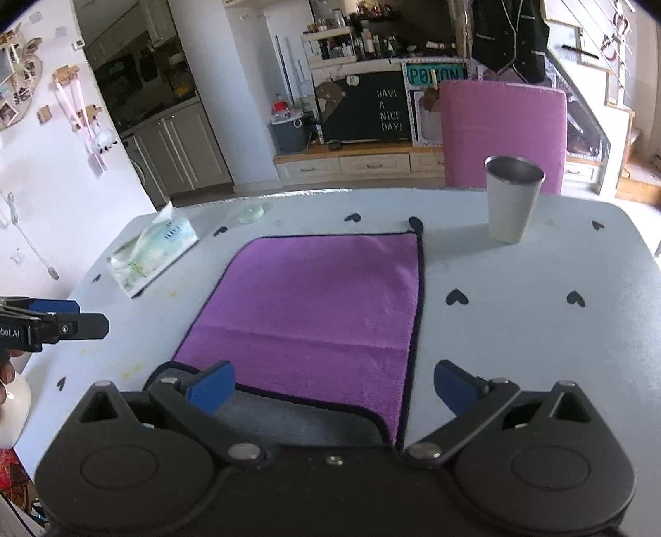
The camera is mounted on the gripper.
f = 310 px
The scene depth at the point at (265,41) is 1.74 meters.
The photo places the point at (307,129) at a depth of 2.09 meters.
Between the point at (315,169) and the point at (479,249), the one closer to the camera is the point at (479,249).
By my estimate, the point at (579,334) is 0.26 meters from the camera.
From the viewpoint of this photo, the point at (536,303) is 0.31 meters away.
